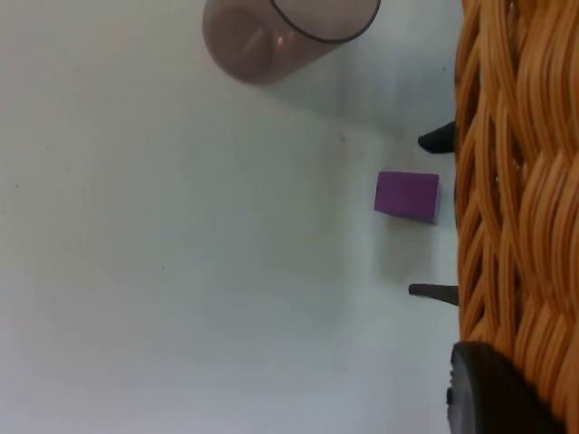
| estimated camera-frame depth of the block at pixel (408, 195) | 0.403 m. |
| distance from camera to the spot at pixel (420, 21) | 0.436 m. |
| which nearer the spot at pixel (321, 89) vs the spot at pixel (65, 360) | The spot at pixel (65, 360). |
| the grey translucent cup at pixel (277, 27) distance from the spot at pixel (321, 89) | 0.115 m. |
